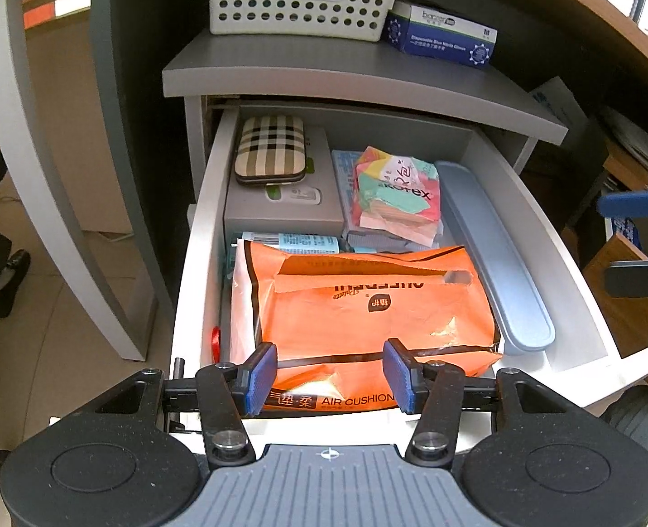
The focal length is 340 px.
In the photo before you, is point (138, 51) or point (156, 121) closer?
point (138, 51)

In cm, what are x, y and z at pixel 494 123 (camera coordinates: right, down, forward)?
(16.5, -13.8, 28.3)

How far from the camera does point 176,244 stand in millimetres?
464

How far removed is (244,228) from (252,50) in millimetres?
167

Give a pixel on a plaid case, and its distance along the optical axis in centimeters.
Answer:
(272, 150), 28.4 centimeters

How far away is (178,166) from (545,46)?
0.990 metres

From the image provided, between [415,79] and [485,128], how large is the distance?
0.193m

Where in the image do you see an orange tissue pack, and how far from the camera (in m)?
(367, 315), 0.170 m

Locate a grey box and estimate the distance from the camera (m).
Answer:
[283, 207], 0.276 m

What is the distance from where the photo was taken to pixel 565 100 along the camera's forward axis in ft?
2.349

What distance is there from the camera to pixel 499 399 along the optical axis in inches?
3.15

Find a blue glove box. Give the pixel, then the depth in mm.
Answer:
[444, 34], 313 mm

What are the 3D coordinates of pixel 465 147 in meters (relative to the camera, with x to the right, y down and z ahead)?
(0.183, -0.151, 0.398)

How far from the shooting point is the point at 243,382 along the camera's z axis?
98 millimetres

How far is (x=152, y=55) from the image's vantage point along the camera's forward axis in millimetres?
277

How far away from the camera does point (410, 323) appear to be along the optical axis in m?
0.171

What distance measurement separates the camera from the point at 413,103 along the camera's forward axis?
266 mm

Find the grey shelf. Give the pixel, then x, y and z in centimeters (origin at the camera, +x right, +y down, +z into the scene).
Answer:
(344, 75), at (1.6, -15.0, 24.4)

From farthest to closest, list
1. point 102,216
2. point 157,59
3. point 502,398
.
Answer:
1. point 102,216
2. point 157,59
3. point 502,398

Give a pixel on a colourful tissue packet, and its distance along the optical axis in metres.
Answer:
(396, 193), 0.259 metres

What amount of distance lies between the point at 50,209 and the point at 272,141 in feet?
0.958

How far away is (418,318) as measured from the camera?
0.565ft

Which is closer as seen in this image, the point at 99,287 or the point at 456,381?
the point at 456,381
